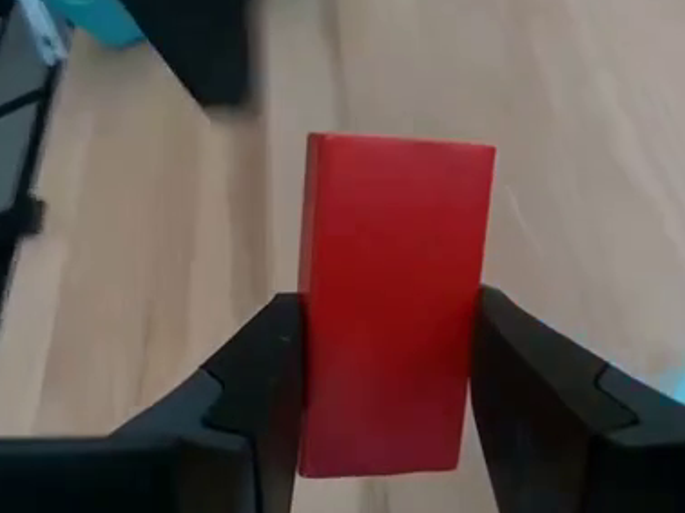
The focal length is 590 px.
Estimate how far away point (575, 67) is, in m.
0.259
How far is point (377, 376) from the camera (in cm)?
10.4
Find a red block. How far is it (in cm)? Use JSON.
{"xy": [395, 191], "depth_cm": 10.0}
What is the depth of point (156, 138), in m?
0.363
